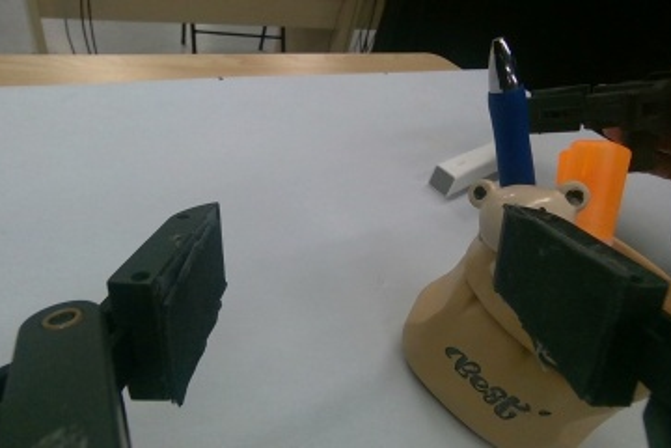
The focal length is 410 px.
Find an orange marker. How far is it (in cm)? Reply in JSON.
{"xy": [593, 163], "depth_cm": 14.5}
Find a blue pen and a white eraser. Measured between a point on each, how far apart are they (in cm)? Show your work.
Blue pen: pixel (509, 116), depth: about 13.3 cm
White eraser: pixel (470, 167), depth: about 30.4 cm
Offset in the image plane: about 5.2 cm
Depth offset = 30.4 - 13.3 = 17.1 cm
Distance = sqrt(offset in the image plane^2 + depth offset^2) = sqrt(5.2^2 + 17.1^2) = 17.9 cm
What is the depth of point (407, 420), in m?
0.169
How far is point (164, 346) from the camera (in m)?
0.069
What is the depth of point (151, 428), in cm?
14.7
